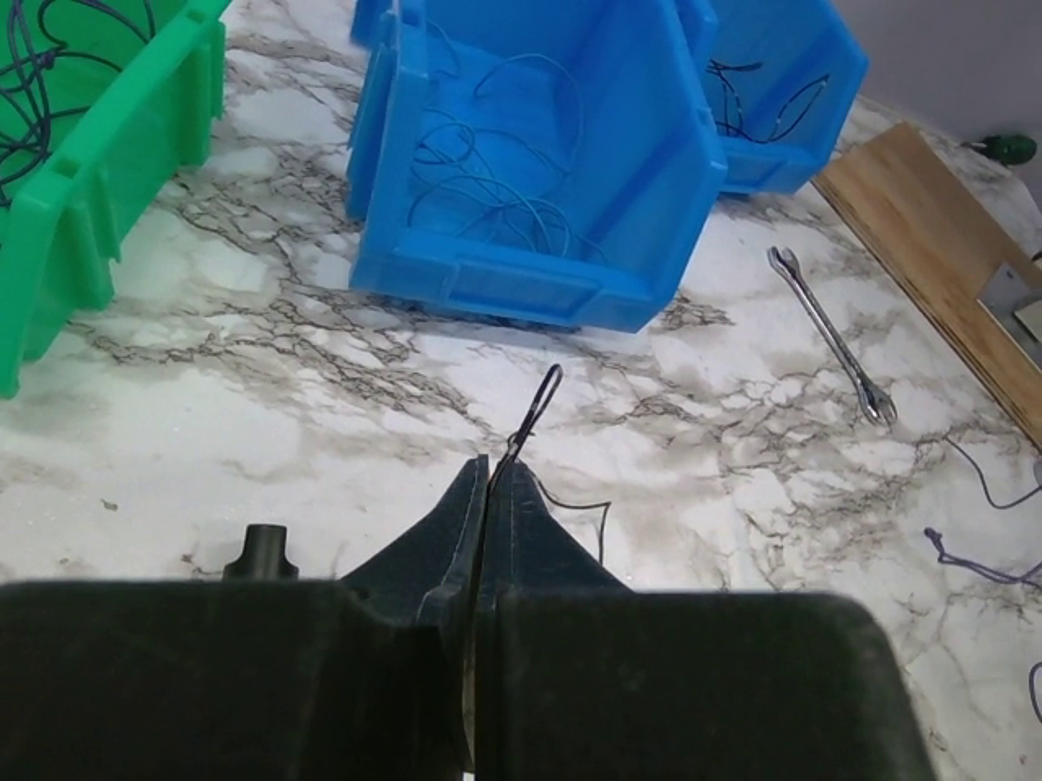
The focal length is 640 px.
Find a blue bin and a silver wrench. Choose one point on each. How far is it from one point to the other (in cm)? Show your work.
Blue bin: at (538, 170), depth ≈ 39.5 cm
Silver wrench: at (876, 405), depth ≈ 44.6 cm
Difference across the image ≈ 28.1 cm
Depth difference = 44.6 − 39.5 = 5.1 cm
Distance = √(difference across the image² + depth difference²) = √(28.1² + 5.1²) = 28.6 cm
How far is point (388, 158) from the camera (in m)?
0.241
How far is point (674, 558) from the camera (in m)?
0.321
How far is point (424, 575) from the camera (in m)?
0.081
